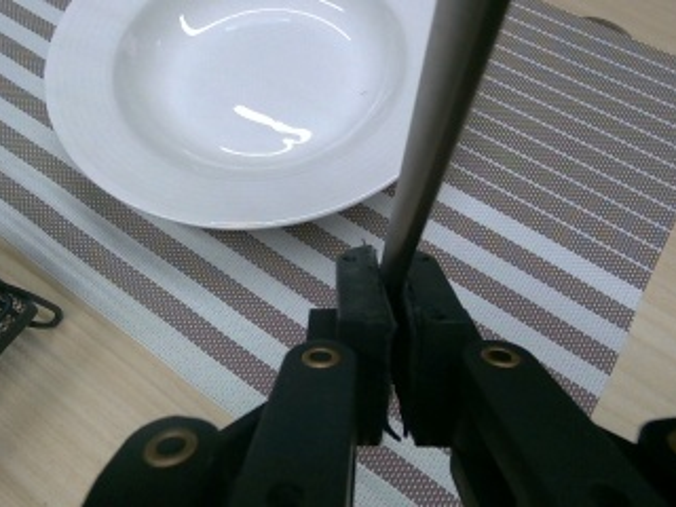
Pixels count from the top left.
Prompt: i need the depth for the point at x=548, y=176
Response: Approx. 23.7 centimeters

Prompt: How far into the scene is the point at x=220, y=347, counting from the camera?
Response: Approx. 20.7 centimeters

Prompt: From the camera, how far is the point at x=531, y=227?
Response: Approx. 22.6 centimeters

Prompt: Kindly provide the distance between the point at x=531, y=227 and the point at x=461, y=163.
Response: Approx. 4.8 centimeters

